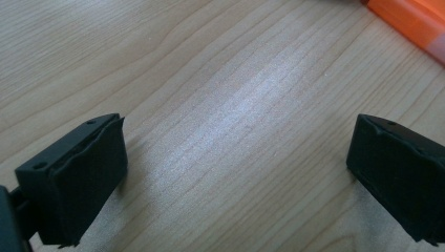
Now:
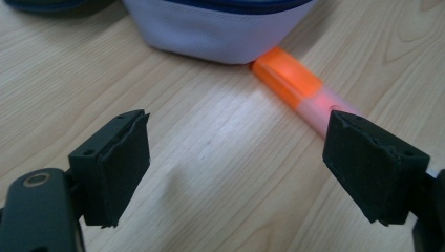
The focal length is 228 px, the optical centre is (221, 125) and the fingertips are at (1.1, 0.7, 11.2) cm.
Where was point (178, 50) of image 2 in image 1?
out of view
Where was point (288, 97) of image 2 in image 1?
[416, 31]
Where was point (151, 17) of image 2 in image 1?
out of view
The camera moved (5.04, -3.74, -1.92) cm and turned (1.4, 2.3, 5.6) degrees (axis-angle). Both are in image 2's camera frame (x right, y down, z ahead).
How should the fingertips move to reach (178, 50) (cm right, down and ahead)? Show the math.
In image 1: out of view, so can't triangulate
Estimated depth ≈ 15.3 cm
Right of the camera = (x - centre x) · depth / focal length = (178 - 221) · 15.3 / 228 = -2.9 cm
Down from the camera = (y - centre y) · depth / focal length = (50 - 125) · 15.3 / 228 = -5.0 cm
Offset = (right, down, depth) - fingertips = (-2.9, -5.0, 15.3) - (1.1, 0.7, 11.2) = (-4.0, -5.7, 4.1) cm
Between the fingers? no
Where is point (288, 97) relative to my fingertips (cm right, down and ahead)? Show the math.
In image 1: (416, 31)
Lens distortion: small
Corrected for the turn = (416, 31) rotated by (-1.4, -2.3, -5.6) degrees = (390, 23)
Parallax in x = 390 - 288 = 102 px
Pixels from centre = 390 - 221 = 169 px
Depth = (focal length · move right - pixels from centre · move ahead) / parallax = (228 · 5.04 - 169 · (-1.92)) / 102 = (1149.12 - (-324.48)) / 102 = 1473.6 / 102 = 14.4 cm
Right of the camera = (x - centre x) · depth / focal length = (288 - 221) · 14.4 / 228 = 4.2 cm
Down from the camera = (y - centre y) · depth / focal length = (97 - 125) · 14.4 / 228 = -1.8 cm
Offset = (right, down, depth) - fingertips = (4.2, -1.8, 14.4) - (1.1, 0.7, 11.2) = (3.1, -2.5, 3.2) cm
Between the fingers? no
